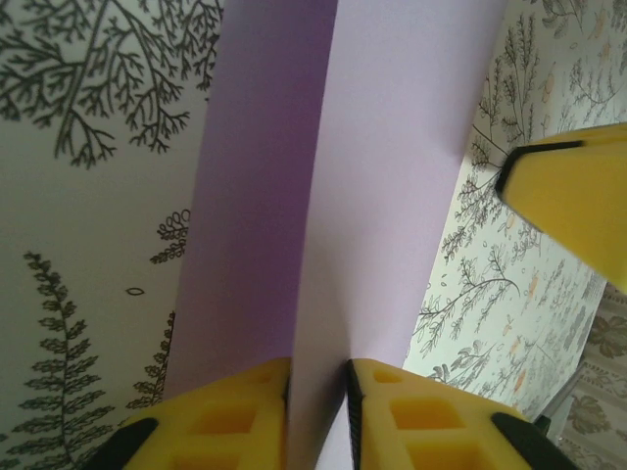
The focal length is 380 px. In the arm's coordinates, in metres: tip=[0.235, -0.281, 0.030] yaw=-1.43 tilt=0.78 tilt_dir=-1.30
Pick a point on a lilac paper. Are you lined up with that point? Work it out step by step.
Lilac paper: at (236, 307)
Where the gripper would land if it went straight down: (324, 375)
Gap right in the picture ≈ -0.014 m
Gap up in the picture ≈ 0.020 m
Picture right, in the arm's axes = (cos(yaw), sin(yaw)) = (cos(-1.43), sin(-1.43)) = (0.140, -0.990)
Picture up, in the arm's axes = (-sin(yaw), cos(yaw)) = (0.990, 0.140)
Move = gap right × picture right + gap up × picture up = -0.014 × (0.140, -0.990) + 0.020 × (0.990, 0.140) = (0.018, 0.017) m
New position = tip + move = (0.235, -0.281) + (0.018, 0.017) = (0.253, -0.264) m
Distance to move = √(0.018² + 0.017²) = 0.025 m
Lined up (within 0.02 m)? 0.025 ≥ 0.02, so no
